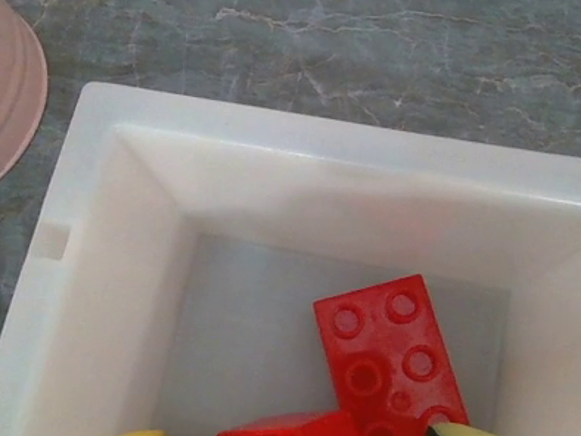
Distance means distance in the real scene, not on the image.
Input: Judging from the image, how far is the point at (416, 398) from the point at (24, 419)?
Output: Looks like 90 millimetres.
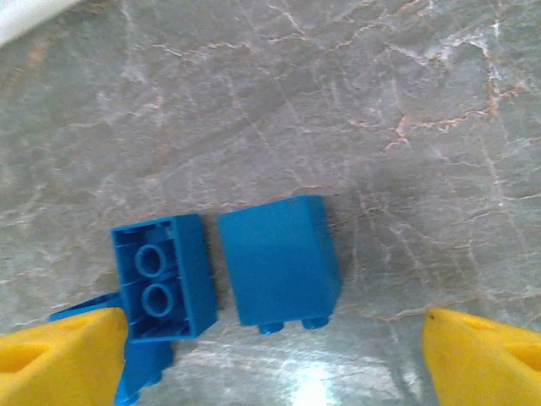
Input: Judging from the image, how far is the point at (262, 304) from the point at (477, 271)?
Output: Looks like 77 millimetres.
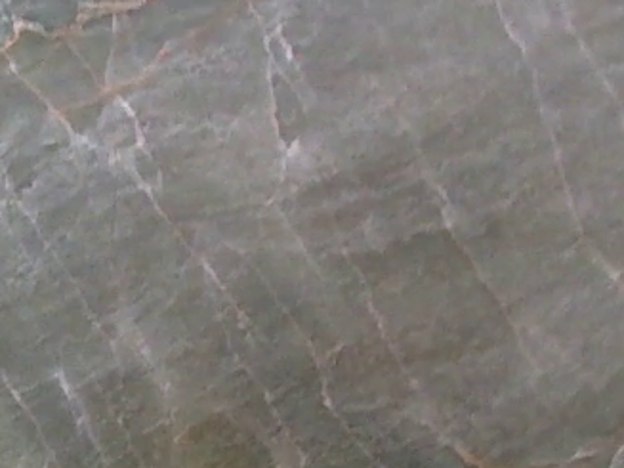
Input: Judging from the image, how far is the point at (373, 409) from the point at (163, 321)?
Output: Looks like 33 millimetres.
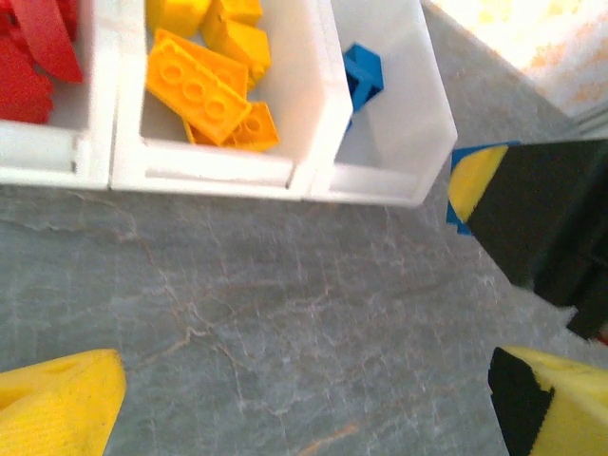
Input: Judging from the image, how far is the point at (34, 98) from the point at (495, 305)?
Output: Looks like 419 millimetres.
